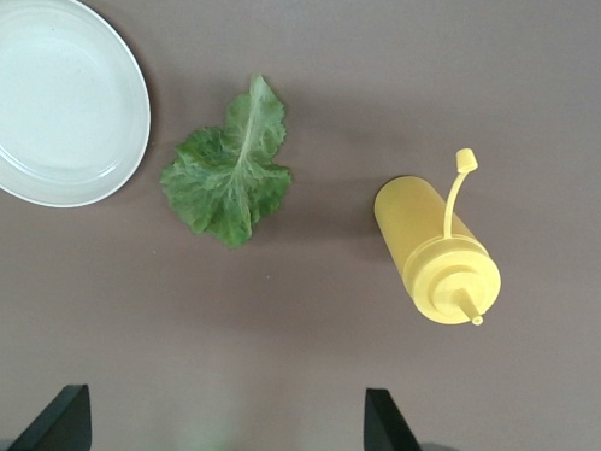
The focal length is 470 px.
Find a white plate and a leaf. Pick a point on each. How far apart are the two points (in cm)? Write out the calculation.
White plate: at (41, 92), depth ≈ 44.1 cm
Leaf: at (224, 185), depth ≈ 45.8 cm
Offset across the image ≈ 19.4 cm
Depth offset = 45.8 − 44.1 = 1.7 cm
Total distance = √(offset across the image² + depth offset²) = √(19.4² + 1.7²) = 19.5 cm
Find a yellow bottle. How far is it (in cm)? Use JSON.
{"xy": [448, 273], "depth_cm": 31.8}
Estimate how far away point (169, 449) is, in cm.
64.0
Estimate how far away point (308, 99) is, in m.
0.438
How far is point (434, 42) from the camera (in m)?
0.411
